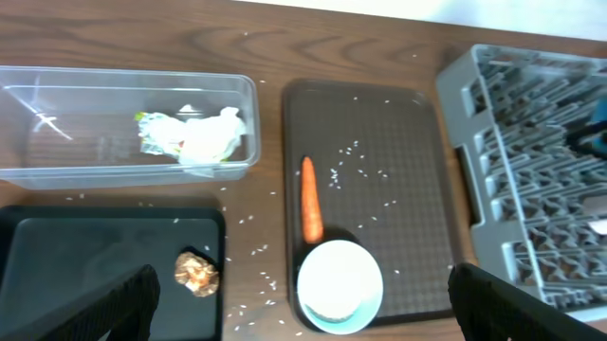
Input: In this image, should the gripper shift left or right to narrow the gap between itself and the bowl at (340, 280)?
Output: Right.
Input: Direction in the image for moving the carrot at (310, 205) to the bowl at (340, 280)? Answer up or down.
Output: Down.
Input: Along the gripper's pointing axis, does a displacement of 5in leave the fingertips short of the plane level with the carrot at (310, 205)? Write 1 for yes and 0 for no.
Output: 1
